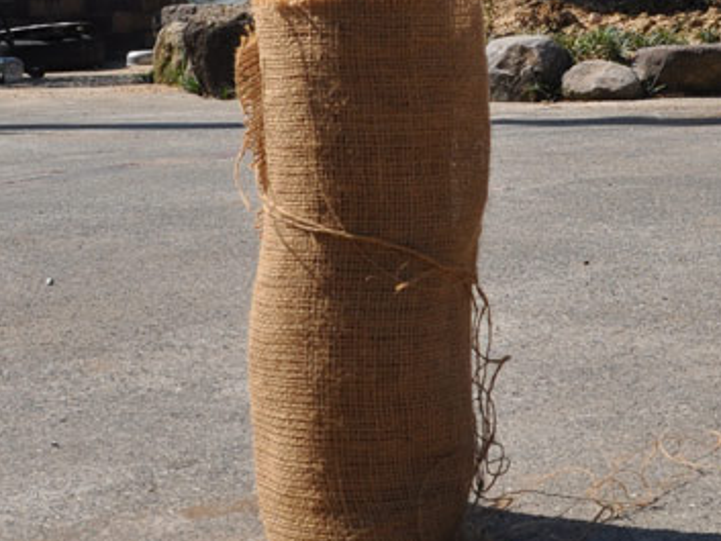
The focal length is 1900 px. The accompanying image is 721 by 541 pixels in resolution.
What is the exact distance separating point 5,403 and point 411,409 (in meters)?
2.01

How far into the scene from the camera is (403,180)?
3.65 m

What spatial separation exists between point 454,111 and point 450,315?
406 millimetres

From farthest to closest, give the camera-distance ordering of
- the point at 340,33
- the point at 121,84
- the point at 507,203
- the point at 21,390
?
the point at 121,84
the point at 507,203
the point at 21,390
the point at 340,33

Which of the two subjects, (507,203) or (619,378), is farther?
(507,203)

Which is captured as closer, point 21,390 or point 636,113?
point 21,390

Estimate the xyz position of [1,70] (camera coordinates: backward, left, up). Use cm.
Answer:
(-1918, 364, 203)

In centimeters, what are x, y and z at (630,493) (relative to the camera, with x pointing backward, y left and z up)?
(-434, -61, -51)

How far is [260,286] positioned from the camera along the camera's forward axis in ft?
12.7

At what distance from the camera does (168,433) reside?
501 centimetres

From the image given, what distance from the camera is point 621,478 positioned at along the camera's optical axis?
4460mm

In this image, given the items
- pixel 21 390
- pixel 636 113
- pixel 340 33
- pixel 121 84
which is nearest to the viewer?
pixel 340 33

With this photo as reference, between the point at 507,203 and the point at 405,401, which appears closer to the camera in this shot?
the point at 405,401

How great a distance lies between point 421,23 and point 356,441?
827mm

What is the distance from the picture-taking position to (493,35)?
16.2 metres

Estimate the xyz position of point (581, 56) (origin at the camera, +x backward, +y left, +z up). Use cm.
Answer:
(-1519, -177, 172)

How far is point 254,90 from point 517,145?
7.33 metres

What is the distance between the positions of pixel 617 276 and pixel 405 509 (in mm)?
3284

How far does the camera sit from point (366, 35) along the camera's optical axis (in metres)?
3.62

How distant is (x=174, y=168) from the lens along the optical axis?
34.5 ft

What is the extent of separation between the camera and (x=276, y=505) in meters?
3.86

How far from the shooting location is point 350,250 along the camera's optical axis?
3691mm

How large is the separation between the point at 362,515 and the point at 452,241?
57 centimetres
